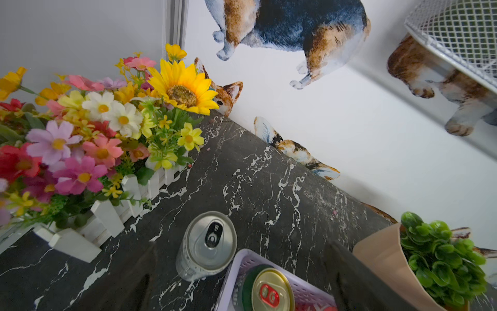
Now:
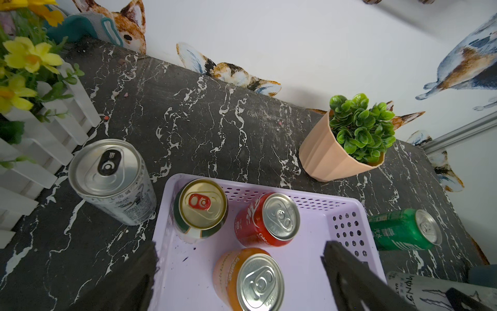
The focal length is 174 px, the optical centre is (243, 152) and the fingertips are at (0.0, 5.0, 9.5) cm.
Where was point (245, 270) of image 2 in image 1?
out of view
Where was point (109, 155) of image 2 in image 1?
[214, 227]
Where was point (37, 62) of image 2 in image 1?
[192, 142]
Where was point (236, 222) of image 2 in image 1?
out of view
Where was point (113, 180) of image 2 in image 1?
[213, 253]
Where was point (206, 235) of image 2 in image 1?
out of view
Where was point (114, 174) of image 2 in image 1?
[215, 247]
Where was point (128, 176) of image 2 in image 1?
[223, 252]
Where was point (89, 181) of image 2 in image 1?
[196, 248]
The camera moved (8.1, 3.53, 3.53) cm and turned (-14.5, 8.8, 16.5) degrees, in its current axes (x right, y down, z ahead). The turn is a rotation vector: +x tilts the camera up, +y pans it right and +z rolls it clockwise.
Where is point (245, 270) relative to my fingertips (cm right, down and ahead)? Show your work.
Match in image 1: out of view, so can't triangulate
Depth ≈ 18.4 cm
Right of the camera ≈ 0.3 cm
Down from the camera ≈ 11.7 cm
From the fingertips = (right, down, depth) - fingertips = (0.3, 11.7, 18.4) - (0.0, 5.0, 9.5) = (0.3, 6.7, 8.9) cm
Would the fingertips close on that exact spot? no
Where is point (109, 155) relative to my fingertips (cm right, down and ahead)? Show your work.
Match in image 1: (214, 227)
Lens distortion: small
With the camera's turn undone = (214, 227) rotated by (14.5, -8.8, -16.5) degrees = (205, 189)
Shift in x = 205 - 109 = 96 px
Pixels from centre = 205 - 243 = -38 px
Depth = (focal length × move right - pixels from centre × move ahead) / shift = (174 × 8.1 - (-38) × 3.53) / 96 = (1409.4 - (-134.14)) / 96 = 1543.54 / 96 = 16.1 cm
Right of the camera = (x - centre x) × depth / focal length = (109 - 243) × 16.1 / 174 = -12.4 cm
Down from the camera = (y - centre y) × depth / focal length = (155 - 152) × 16.1 / 174 = 0.3 cm
From the fingertips = (right, down, depth) - fingertips = (-12.4, 0.3, 16.1) - (0.0, 5.0, 9.5) = (-12.4, -4.7, 6.6) cm
Would the fingertips close on that exact spot? no
